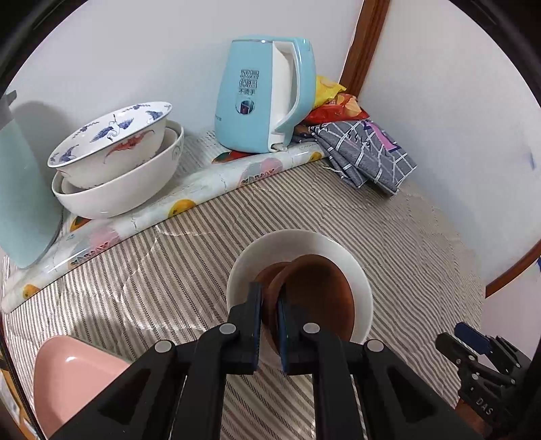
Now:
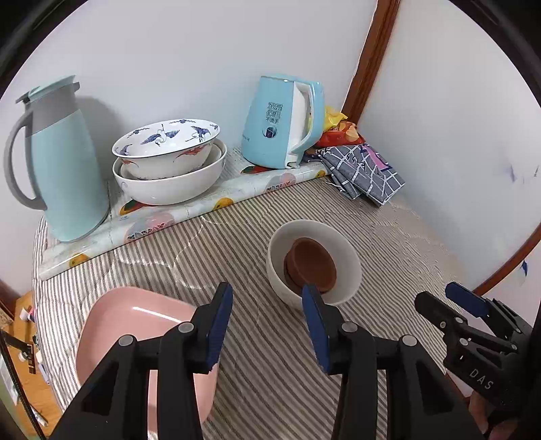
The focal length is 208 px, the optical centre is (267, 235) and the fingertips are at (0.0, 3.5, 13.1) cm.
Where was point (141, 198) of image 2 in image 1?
[82, 212]
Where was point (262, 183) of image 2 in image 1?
[236, 174]
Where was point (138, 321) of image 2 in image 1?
[83, 374]
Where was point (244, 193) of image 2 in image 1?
[211, 190]
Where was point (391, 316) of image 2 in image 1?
[405, 346]
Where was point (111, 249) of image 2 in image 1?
[59, 277]
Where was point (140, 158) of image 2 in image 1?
[68, 165]
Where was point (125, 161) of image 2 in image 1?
[59, 171]
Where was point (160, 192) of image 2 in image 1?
[99, 202]
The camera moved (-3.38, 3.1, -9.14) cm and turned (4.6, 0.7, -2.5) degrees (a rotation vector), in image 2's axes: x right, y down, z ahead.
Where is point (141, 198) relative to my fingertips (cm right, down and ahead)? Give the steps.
In image 1: (82, 212)
Lens distortion: too large to triangulate
Estimated depth ~ 25.2 cm
Right of the camera ~ -17.8 cm
Down from the camera ~ -5.2 cm
Offset = (right, down, depth) - fingertips = (-17.8, -5.2, 25.2) - (0.0, 3.5, 13.1) = (-17.8, -8.7, 12.1) cm
Between the fingers? no
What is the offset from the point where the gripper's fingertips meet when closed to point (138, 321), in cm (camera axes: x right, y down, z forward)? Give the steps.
In image 1: (83, 374)
Lens distortion: too large to triangulate
Estimated depth ~ 18.3 cm
Right of the camera ~ -14.2 cm
Down from the camera ~ 9.5 cm
Offset = (right, down, depth) - fingertips = (-14.2, 9.5, 18.3) - (0.0, 3.5, 13.1) = (-14.2, 6.0, 5.2) cm
Between the fingers? no
